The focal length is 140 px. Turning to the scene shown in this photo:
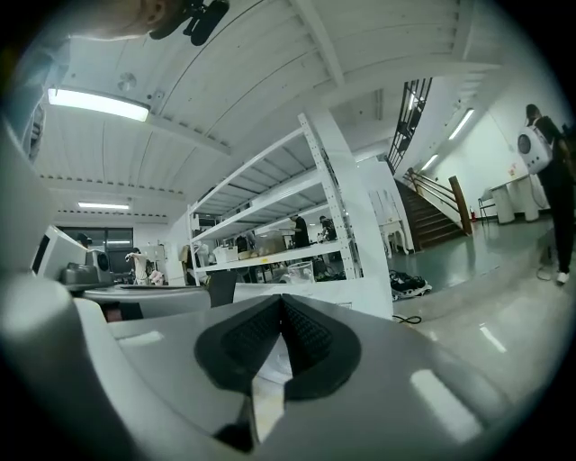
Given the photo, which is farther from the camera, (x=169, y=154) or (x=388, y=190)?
(x=388, y=190)

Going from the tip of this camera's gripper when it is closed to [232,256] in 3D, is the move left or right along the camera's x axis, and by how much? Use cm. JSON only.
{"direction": "left", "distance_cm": 74.8}

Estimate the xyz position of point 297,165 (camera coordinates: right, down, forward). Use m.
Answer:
(0.118, -0.647, 1.317)

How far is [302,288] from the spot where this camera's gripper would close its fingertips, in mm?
317

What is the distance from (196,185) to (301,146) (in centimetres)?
279.3

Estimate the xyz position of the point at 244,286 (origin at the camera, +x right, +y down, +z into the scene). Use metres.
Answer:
(-0.581, 0.821, 1.769)

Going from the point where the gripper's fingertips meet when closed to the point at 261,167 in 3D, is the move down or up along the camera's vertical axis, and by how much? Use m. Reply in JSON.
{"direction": "up", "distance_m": 0.631}

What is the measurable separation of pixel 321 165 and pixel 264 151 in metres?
0.521

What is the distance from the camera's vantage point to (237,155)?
1.964 meters

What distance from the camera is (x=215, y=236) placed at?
173.8 centimetres

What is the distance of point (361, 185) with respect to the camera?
40.66 inches

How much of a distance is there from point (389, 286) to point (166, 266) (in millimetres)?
5059

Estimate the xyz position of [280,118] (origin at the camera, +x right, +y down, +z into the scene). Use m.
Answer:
(-0.074, -1.468, 1.525)

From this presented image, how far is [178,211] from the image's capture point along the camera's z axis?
11.225 ft

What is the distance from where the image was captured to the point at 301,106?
1375 millimetres

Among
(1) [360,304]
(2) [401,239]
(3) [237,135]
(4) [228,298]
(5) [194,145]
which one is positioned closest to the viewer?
(1) [360,304]

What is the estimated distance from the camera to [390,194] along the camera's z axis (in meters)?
2.520

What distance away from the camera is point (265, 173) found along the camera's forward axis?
1.334 meters

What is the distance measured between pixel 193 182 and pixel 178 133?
1541 mm

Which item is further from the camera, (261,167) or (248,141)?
(248,141)

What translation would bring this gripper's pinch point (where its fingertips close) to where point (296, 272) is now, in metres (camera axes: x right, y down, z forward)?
(0.038, 0.078, 0.284)

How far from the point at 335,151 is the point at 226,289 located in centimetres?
149.9

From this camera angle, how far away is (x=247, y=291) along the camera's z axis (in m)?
1.547

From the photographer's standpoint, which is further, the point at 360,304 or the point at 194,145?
the point at 194,145

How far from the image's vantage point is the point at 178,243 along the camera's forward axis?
12.454 feet

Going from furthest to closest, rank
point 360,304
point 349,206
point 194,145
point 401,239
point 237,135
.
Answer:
point 401,239 > point 237,135 > point 194,145 > point 349,206 > point 360,304

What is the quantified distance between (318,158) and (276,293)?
2.562 feet
